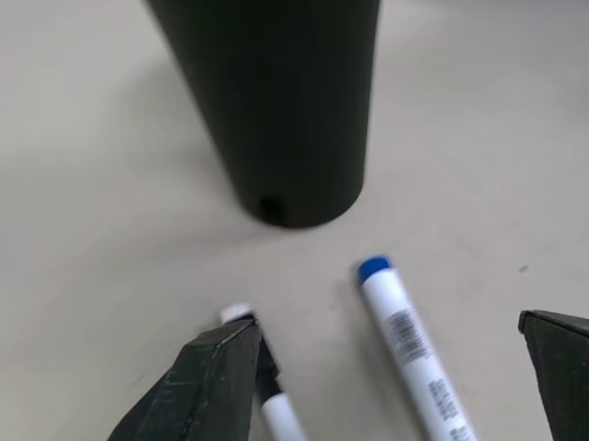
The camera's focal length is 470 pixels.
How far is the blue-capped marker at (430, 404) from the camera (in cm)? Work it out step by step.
Actual size ≈ 1.4 cm
Edges: (418, 411), (454, 394)
Size in the image = √((454 − 418)² + (411 − 394)²) = 40 px
Distance from the camera = focal length × actual size / size in the image = 470 × 1.4 / 40 = 16.4 cm
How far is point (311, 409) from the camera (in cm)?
16.9
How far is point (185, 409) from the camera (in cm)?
6.5
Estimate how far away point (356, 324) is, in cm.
18.4
